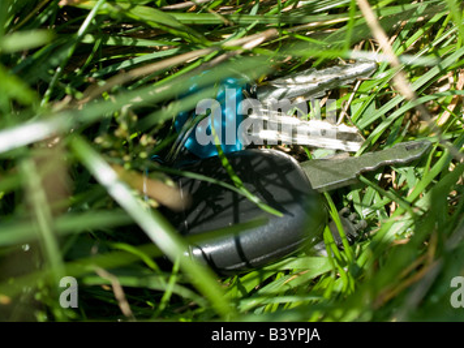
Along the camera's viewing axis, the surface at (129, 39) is 8 in out.
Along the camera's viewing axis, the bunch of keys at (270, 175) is 9 in out.
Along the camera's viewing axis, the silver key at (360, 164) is 9 in out.
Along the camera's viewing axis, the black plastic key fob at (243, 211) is 8 in out.
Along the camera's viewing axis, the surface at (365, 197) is 9 in out.
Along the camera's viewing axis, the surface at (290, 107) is 10 in out.
